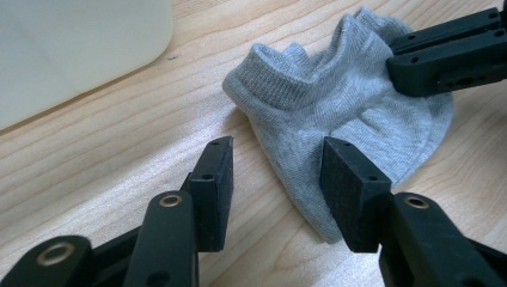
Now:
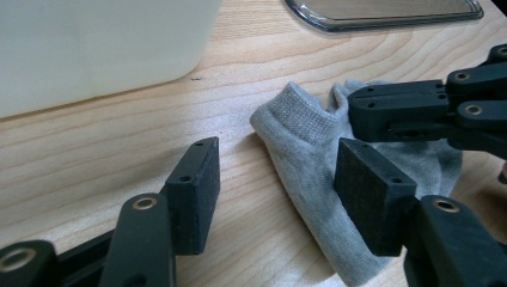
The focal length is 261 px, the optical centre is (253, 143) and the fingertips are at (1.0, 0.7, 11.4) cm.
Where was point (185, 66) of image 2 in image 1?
[156, 47]
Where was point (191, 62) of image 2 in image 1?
[162, 42]
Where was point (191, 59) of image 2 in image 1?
[160, 37]
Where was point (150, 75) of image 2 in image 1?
[123, 63]
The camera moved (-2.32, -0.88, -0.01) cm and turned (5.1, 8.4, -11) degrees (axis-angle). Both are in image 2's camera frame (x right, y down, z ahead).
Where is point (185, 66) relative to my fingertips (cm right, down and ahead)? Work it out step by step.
Same point in image 1: (156, 47)
Lens distortion: small
Without the rotation = (156, 47) rotated by (-5.1, -8.4, 11) degrees = (133, 47)
Disparity in x = 133 - 185 = -52 px
Pixels from centre = 133 - 253 = -120 px
Depth = (focal length × move right - pixels from centre × move ahead) / disparity = (261 × (-2.32) - (-120) × (-0.01)) / (-52) = (-605.52 - 1.2) / (-52) = -606.72 / (-52) = 11.7 cm
Right of the camera = (x - centre x) × depth / focal length = (185 - 253) × 11.7 / 261 = -3.0 cm
Down from the camera = (y - centre y) × depth / focal length = (66 - 143) × 11.7 / 261 = -3.5 cm
From the fingertips = (right, down, depth) - fingertips = (-3.0, -3.5, 11.7) - (1.0, 0.7, 11.4) = (-4.0, -4.2, 0.3) cm
Between the fingers? no
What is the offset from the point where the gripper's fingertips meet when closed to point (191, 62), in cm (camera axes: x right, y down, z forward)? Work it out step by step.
Same point in image 1: (162, 42)
Lens distortion: small
Without the rotation = (162, 42) rotated by (-5.1, -8.4, 11) degrees = (141, 43)
Disparity in x = 141 - 191 = -50 px
Pixels from centre = 141 - 253 = -112 px
Depth = (focal length × move right - pixels from centre × move ahead) / disparity = (261 × (-2.32) - (-112) × (-0.01)) / (-50) = (-605.52 - 1.12) / (-50) = -606.64 / (-50) = 12.1 cm
Right of the camera = (x - centre x) × depth / focal length = (191 - 253) × 12.1 / 261 = -2.9 cm
Down from the camera = (y - centre y) × depth / focal length = (62 - 143) × 12.1 / 261 = -3.8 cm
From the fingertips = (right, down, depth) - fingertips = (-2.9, -3.8, 12.1) - (1.0, 0.7, 11.4) = (-3.9, -4.5, 0.7) cm
Between the fingers? no
